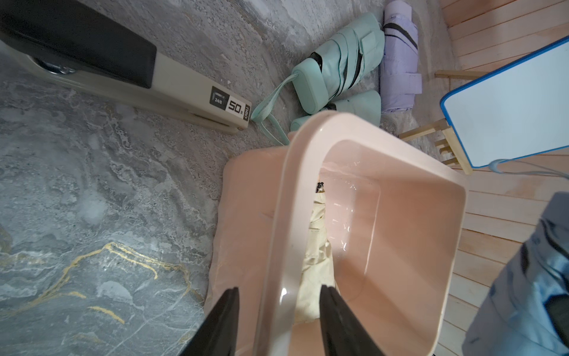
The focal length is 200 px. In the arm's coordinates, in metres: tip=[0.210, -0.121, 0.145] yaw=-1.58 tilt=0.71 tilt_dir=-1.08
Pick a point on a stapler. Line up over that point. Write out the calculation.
Stapler: at (122, 68)
Going straight down, the gripper lands at: (279, 295)
Gap right in the picture ≈ -0.050 m
Gap up in the picture ≈ 0.108 m
Picture right, in the arm's axes = (cos(yaw), sin(yaw)) = (cos(-1.58), sin(-1.58)) = (-0.009, -1.000)
Picture up, in the arm's axes = (-sin(yaw), cos(yaw)) = (1.000, -0.009)
Move = gap right × picture right + gap up × picture up = -0.050 × (-0.009, -1.000) + 0.108 × (1.000, -0.009) = (0.108, 0.049) m
Goal = tip + move = (0.210, -0.121) + (0.108, 0.049) = (0.318, -0.072) m
Length of the move = √(0.108² + 0.049²) = 0.119 m
Lined up before the move (within 0.02 m)? 0.119 ≥ 0.02, so no
